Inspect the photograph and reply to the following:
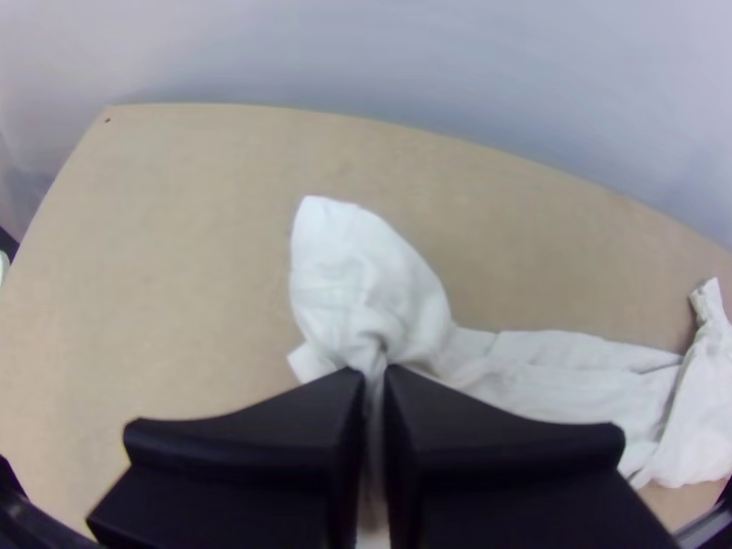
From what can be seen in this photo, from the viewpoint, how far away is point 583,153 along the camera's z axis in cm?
32.4

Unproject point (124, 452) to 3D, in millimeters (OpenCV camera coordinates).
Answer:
(-157, 114, 165)

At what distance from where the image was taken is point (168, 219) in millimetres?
240

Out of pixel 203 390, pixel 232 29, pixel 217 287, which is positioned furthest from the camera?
pixel 232 29

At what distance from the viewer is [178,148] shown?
0.892 ft

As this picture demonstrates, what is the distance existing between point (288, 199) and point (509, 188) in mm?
190

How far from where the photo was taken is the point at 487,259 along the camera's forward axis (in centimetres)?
25.1

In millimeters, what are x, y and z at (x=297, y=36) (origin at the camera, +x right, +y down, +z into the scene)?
(-63, -216, 260)

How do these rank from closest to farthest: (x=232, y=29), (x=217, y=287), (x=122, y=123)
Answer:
(x=217, y=287)
(x=232, y=29)
(x=122, y=123)

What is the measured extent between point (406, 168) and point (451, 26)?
13.7cm

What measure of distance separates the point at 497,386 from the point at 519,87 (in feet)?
0.884

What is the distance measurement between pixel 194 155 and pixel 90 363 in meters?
0.192

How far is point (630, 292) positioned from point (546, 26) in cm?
25.0

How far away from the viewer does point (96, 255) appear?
22.1 centimetres

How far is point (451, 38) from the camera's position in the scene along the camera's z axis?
0.249 metres

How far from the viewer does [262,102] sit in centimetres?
32.5

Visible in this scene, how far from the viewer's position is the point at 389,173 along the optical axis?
0.277 metres

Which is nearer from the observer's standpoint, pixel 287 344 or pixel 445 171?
pixel 287 344

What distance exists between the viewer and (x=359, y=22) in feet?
0.808

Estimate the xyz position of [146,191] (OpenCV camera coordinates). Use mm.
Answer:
(-186, -71, 250)

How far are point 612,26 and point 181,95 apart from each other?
1.440ft

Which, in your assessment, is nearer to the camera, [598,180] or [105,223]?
[105,223]

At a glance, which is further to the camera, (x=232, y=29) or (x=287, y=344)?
(x=232, y=29)
